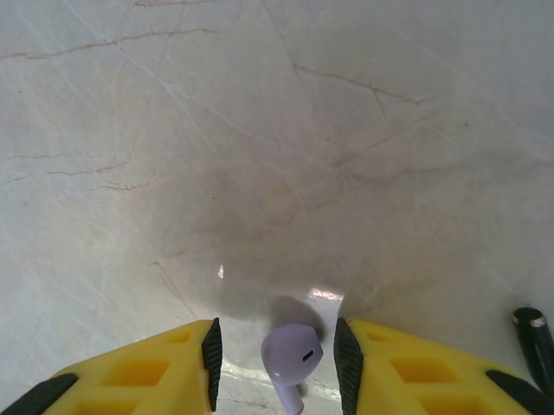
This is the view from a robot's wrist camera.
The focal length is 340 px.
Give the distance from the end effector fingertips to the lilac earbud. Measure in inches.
0.2 in
